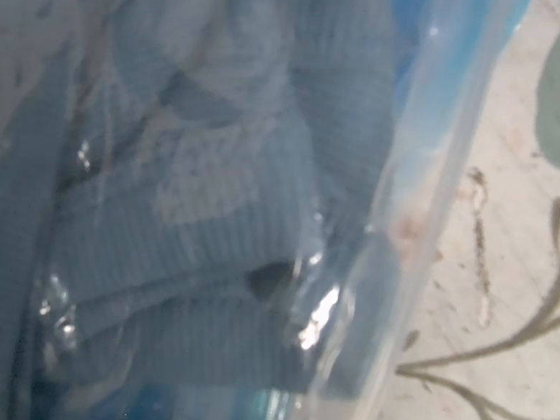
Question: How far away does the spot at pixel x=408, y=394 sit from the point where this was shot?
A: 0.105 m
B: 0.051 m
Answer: A

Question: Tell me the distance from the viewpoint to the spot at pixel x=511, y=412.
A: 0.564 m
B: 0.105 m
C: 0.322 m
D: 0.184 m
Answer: B

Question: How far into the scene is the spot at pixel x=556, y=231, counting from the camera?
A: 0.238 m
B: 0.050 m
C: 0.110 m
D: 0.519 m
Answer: C

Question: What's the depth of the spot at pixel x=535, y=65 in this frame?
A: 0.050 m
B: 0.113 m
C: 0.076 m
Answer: B

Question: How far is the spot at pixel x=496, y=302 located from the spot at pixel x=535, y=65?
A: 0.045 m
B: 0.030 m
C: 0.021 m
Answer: A

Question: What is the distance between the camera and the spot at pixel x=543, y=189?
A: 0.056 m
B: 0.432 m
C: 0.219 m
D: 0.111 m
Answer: D

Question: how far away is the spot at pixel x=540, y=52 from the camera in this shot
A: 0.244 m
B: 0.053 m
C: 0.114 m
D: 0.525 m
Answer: C

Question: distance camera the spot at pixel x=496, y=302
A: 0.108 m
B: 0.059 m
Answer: A

